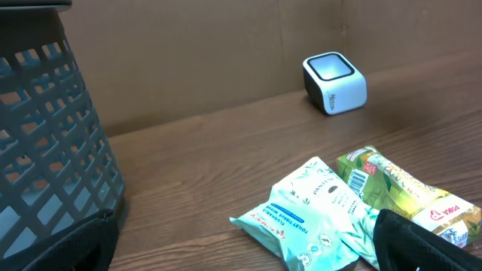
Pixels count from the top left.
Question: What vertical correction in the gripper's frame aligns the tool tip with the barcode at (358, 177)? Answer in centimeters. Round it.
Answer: 10 cm down

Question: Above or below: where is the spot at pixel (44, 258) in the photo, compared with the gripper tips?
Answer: below

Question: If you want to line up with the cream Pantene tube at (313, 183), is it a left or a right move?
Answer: right

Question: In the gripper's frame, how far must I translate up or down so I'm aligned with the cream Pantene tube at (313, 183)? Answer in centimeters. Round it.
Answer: 11 cm down

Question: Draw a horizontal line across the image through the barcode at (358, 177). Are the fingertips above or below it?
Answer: below

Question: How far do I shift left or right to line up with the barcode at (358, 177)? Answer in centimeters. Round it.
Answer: 14 cm right

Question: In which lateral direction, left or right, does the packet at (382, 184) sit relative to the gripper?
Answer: right

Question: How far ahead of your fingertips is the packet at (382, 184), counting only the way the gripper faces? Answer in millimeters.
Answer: ~139 mm

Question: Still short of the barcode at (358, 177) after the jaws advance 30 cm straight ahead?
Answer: no

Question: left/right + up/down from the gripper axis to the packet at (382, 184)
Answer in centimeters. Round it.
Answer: 15 cm right, 9 cm down

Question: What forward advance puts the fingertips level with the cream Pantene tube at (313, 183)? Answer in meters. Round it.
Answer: ~0.17 m

